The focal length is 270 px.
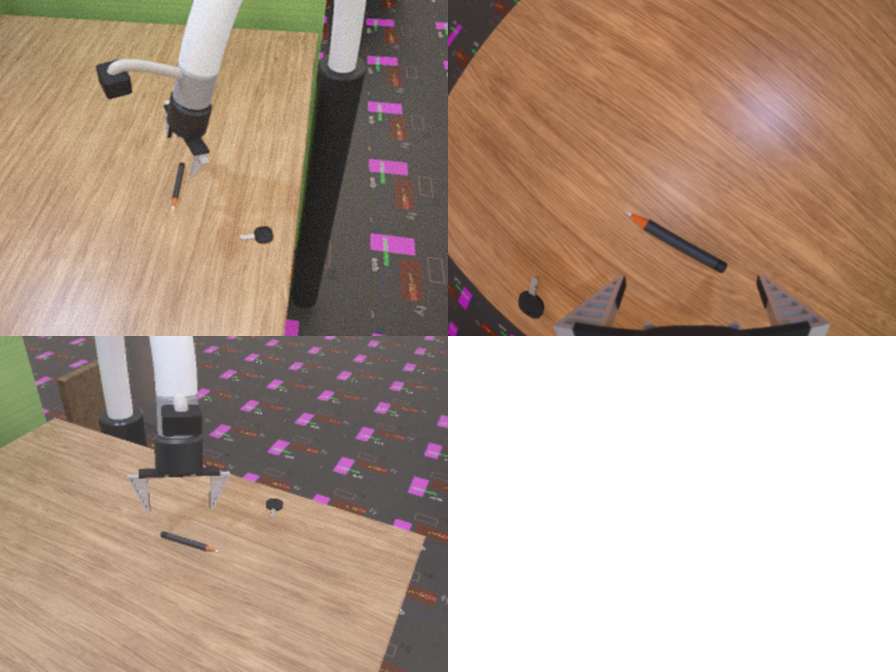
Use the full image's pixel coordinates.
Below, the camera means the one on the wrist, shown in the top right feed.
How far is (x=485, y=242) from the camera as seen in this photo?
21.0 centimetres

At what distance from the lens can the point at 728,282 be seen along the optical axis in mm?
207

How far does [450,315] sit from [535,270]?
1812 mm

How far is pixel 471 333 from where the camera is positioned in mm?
1101

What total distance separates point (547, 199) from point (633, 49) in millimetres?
150

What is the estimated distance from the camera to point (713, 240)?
0.209m

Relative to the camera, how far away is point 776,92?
0.213m

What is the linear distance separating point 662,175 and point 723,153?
0.173 ft

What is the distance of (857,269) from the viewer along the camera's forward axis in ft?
0.675

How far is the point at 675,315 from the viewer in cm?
20.7

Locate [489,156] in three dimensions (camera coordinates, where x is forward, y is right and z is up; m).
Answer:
(0.213, -0.175, 0.009)

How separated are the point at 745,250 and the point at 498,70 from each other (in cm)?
28.8

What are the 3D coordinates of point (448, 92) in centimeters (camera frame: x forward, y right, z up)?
(115.4, -135.0, 42.8)

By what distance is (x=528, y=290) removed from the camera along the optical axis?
0.683 feet
